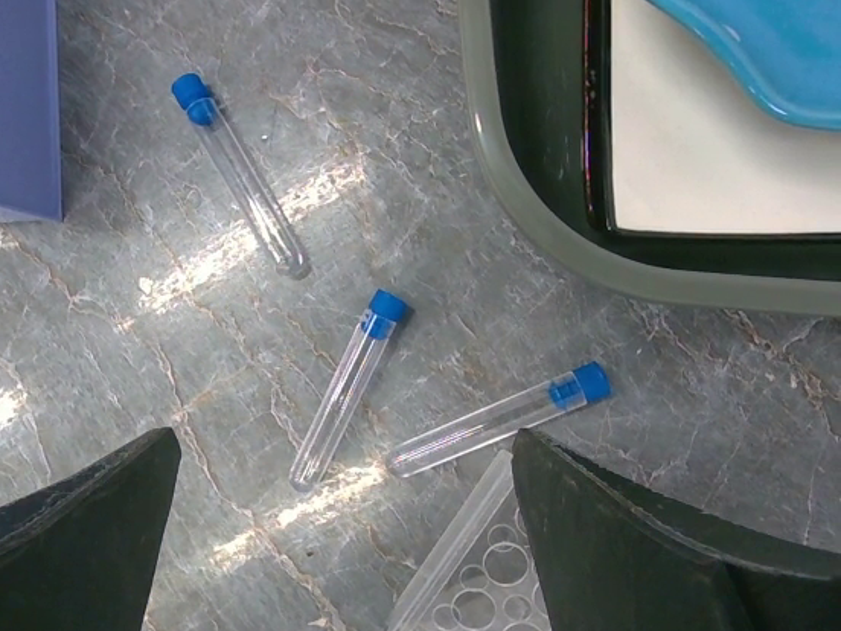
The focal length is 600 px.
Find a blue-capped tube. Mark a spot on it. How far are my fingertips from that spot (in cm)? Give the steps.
Where the fingertips would meet: pixel (343, 449), depth ≈ 14.9 cm
Blue-capped tube: pixel (585, 386), depth ≈ 20.6 cm
Ahead = object depth − fingertip depth = 20.6 − 14.9 = 5.7 cm
Right of the fingertips ≈ 8.4 cm
Down from the fingertips ≈ -1.4 cm
Distance = √(ahead² + right² + down²) = √(5.7² + 8.4² + (-1.4)²) = 10.2 cm
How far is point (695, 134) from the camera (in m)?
0.174
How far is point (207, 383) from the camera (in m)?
0.247
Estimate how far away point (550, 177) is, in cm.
20.4
